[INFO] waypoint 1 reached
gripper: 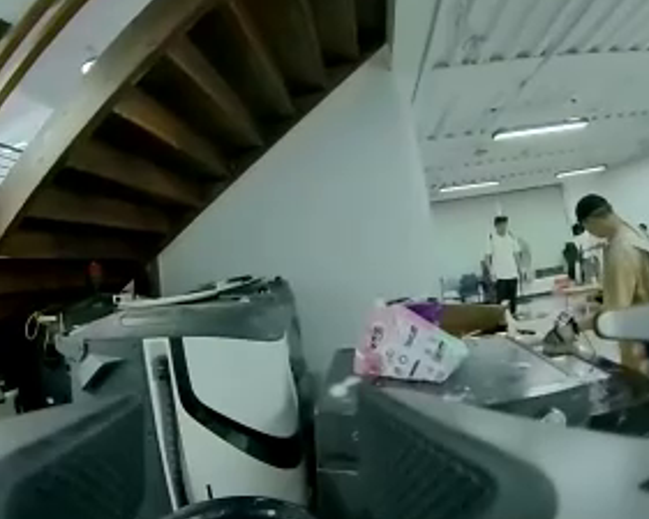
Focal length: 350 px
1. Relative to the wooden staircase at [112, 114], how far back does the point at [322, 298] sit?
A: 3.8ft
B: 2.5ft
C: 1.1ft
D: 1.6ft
A: 3.8ft
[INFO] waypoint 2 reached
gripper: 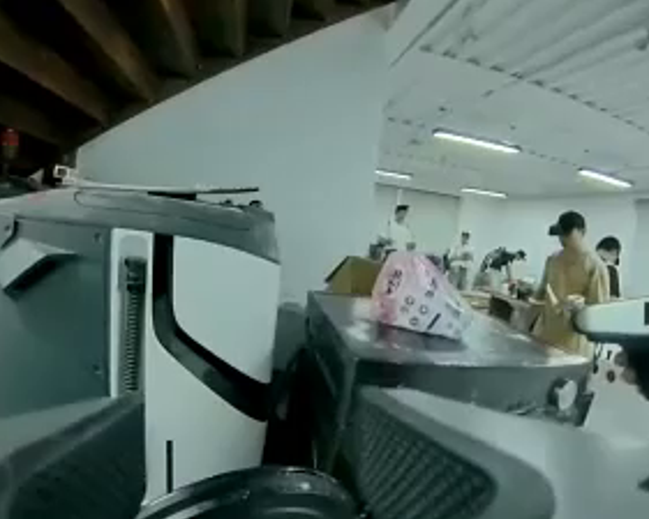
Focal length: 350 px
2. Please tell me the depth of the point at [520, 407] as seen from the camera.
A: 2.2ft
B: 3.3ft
A: 2.2ft
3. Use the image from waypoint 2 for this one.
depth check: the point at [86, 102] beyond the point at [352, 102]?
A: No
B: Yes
A: No
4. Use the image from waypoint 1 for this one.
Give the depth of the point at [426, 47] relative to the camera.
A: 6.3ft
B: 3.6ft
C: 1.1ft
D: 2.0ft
A: 6.3ft
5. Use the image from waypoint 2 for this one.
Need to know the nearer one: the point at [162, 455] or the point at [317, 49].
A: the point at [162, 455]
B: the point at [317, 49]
A: the point at [162, 455]
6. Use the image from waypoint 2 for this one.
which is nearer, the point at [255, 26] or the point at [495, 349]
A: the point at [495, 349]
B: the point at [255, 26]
A: the point at [495, 349]
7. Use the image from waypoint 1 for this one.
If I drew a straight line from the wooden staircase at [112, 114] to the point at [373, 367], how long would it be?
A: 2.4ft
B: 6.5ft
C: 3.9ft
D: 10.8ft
C: 3.9ft
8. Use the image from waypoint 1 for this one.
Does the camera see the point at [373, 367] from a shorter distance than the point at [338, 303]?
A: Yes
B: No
A: Yes
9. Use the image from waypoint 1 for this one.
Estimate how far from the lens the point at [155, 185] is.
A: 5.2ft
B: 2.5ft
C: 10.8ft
A: 5.2ft
